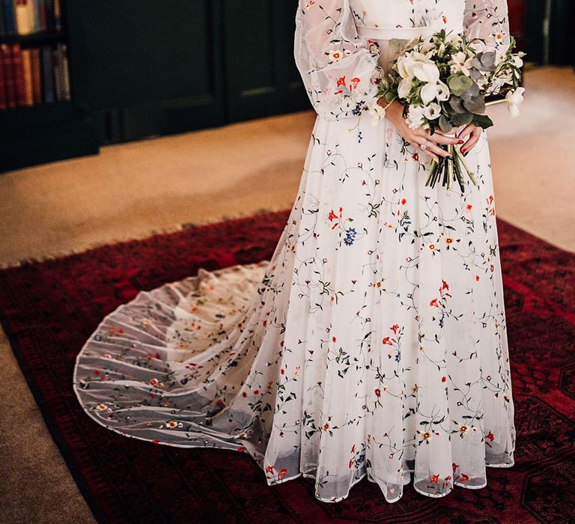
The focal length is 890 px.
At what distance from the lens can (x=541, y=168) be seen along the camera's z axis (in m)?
4.84

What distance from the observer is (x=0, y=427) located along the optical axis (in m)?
2.72

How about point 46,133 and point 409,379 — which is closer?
point 409,379

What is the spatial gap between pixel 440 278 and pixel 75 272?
199 cm

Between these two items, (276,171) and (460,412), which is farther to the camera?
(276,171)

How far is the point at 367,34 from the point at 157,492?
133 centimetres

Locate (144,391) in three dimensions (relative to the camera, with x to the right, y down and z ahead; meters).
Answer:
(-0.45, 0.41, 2.84)

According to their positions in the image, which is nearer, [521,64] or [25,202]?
[521,64]

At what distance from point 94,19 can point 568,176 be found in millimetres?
2735

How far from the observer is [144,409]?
9.01ft

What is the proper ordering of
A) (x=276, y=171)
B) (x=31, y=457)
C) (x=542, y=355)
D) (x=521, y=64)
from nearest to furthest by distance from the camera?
(x=521, y=64), (x=31, y=457), (x=542, y=355), (x=276, y=171)

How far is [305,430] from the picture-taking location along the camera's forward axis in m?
2.39

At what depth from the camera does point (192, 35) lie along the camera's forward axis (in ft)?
17.5

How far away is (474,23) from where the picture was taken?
2400 mm

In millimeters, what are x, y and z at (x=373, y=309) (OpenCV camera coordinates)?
(217, 120, 2260)

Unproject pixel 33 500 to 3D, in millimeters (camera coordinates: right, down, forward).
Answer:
(-684, 642, 2404)

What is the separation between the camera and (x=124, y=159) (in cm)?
509

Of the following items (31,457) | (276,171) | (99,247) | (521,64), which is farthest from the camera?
(276,171)

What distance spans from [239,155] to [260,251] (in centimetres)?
137

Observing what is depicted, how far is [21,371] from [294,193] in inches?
77.0

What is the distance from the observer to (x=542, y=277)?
3.62 m

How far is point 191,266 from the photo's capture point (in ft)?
12.4

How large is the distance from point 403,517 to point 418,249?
2.28ft
